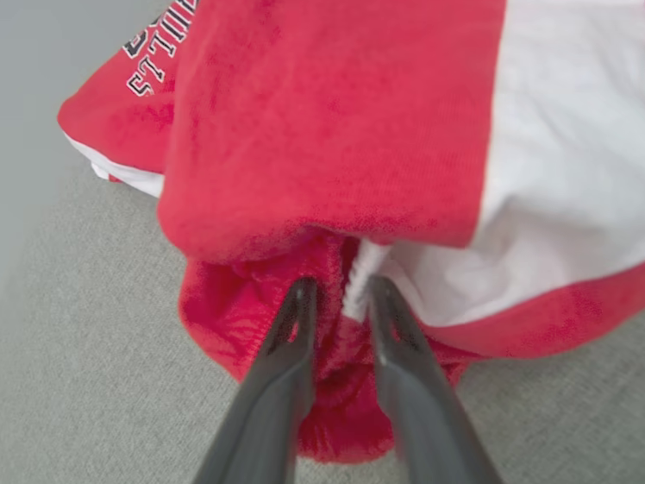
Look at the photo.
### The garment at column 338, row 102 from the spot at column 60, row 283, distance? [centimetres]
Approximately 26.6 cm

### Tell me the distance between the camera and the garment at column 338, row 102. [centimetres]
Approximately 10.4 cm

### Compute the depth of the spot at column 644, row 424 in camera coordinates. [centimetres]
Approximately 10.2 cm

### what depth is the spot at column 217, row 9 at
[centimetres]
Approximately 12.8 cm

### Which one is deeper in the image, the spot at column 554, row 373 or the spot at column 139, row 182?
The spot at column 139, row 182

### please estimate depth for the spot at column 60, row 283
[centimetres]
Approximately 29.1 cm

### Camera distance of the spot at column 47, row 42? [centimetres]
Approximately 55.6 cm

